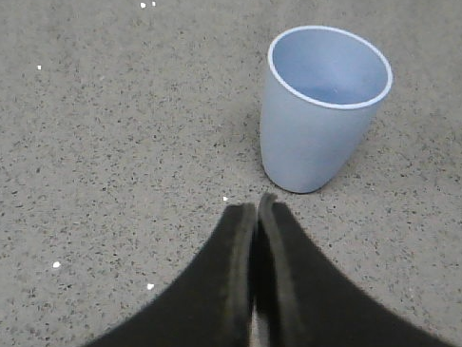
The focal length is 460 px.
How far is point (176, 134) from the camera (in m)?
0.367
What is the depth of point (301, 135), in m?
0.283
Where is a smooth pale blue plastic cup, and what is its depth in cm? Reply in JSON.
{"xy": [323, 108], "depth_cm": 25.9}
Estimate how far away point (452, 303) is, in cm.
30.3
